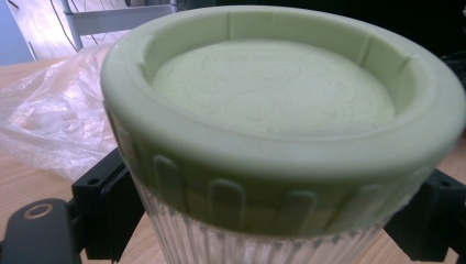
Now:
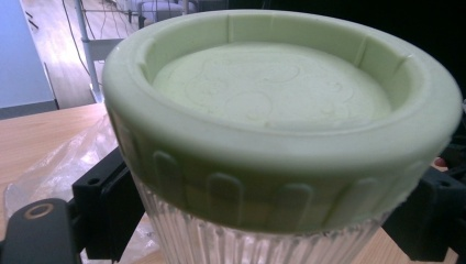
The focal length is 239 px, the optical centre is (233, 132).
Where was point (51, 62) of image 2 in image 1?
[36, 41]
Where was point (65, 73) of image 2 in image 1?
[52, 52]
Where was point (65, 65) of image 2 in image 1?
[51, 44]
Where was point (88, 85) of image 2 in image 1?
hidden
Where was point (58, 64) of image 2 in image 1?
[44, 43]
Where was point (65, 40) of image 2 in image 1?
[49, 19]
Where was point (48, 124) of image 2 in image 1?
[26, 73]
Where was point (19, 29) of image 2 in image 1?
out of view
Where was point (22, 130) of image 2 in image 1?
out of view
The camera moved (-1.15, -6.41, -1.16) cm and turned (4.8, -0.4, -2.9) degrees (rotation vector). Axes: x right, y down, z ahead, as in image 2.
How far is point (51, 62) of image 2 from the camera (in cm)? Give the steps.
Same point in image 1: (36, 41)
Lens distortion: small
Without the rotation = (36, 41) rotated by (-4.8, 0.4, 2.9) degrees = (49, 54)
Disparity in y = 54 - 62 = -8 px, too small to triangulate
Depth ≈ 220.4 cm
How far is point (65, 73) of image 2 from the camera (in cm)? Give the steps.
Same point in image 1: (52, 52)
Lens distortion: small
Without the rotation = (52, 52) rotated by (-4.8, 0.4, 2.9) degrees = (63, 65)
Disparity in y = 65 - 73 = -8 px, too small to triangulate
Depth ≈ 203.8 cm
